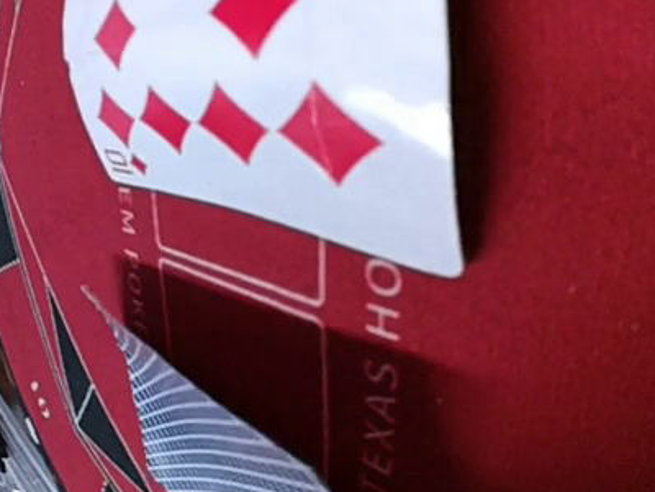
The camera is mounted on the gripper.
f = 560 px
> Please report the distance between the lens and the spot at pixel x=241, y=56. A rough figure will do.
About 0.06 m.
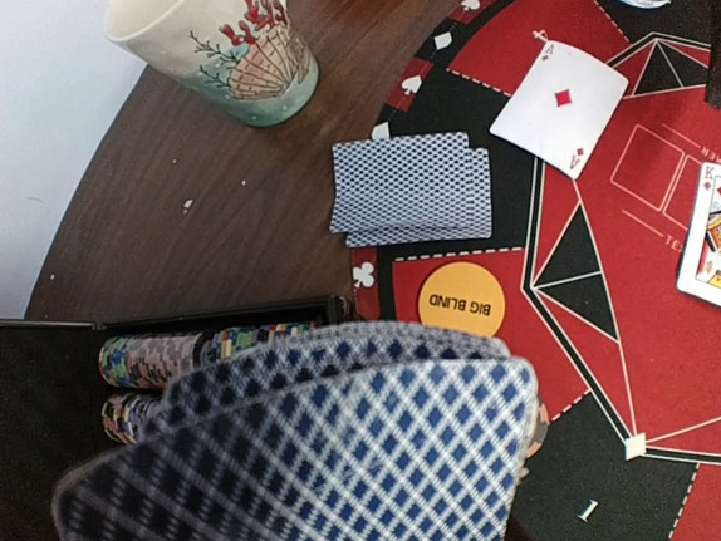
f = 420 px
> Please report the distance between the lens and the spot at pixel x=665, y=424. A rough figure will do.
About 0.18 m.
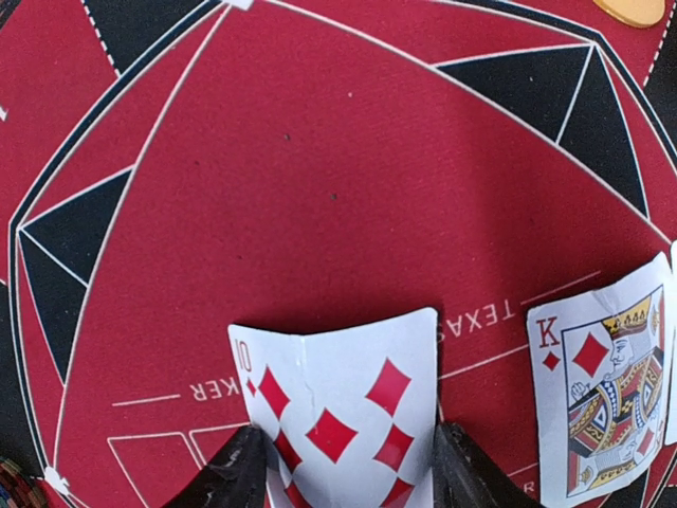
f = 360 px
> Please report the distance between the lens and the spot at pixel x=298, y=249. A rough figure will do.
About 0.09 m.
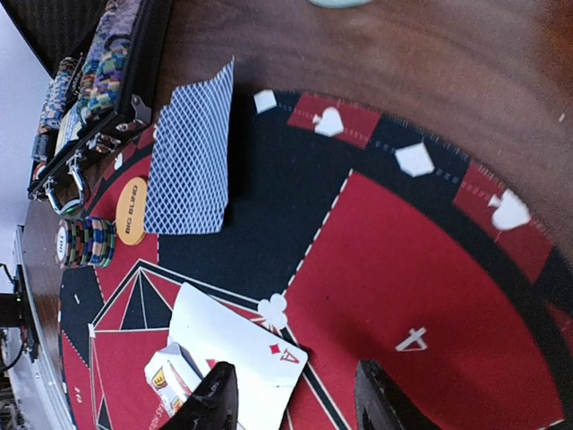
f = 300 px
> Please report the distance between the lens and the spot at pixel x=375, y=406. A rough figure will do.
About 0.07 m.
